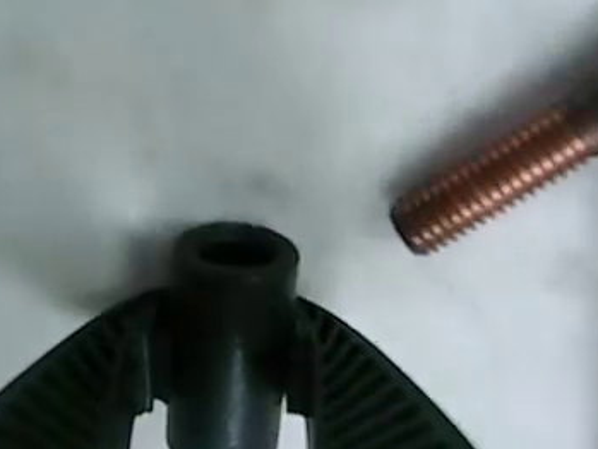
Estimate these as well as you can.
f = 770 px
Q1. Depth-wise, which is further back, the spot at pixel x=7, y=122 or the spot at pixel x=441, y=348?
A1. spot at pixel x=441, y=348

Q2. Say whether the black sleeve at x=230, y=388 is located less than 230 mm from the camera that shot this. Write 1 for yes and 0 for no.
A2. 1

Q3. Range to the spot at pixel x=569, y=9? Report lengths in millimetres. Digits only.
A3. 110

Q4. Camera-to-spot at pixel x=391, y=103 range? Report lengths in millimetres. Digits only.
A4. 116

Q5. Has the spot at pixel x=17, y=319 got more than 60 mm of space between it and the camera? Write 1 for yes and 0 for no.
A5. 1

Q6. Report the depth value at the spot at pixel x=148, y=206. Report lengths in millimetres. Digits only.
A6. 124

